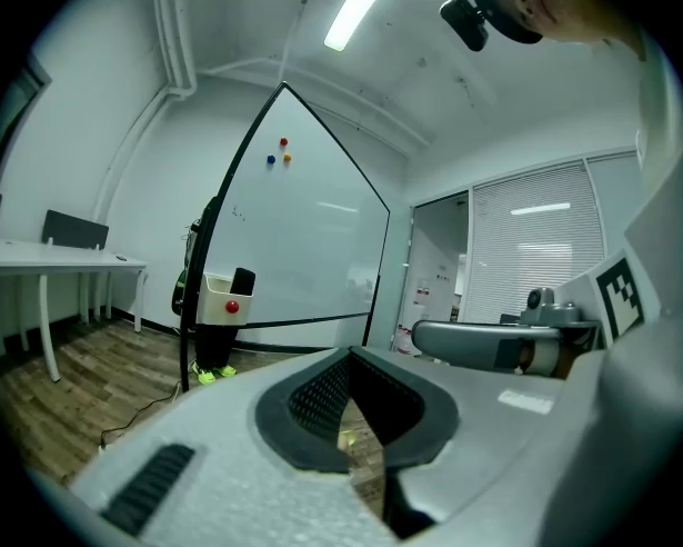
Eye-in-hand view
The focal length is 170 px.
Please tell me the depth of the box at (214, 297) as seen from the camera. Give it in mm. 332 mm
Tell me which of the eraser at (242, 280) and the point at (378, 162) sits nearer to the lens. the eraser at (242, 280)
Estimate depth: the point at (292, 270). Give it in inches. 25.1 in
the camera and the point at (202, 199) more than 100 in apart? no
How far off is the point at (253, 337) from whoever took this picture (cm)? 184.1 cm
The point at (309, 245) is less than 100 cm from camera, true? yes
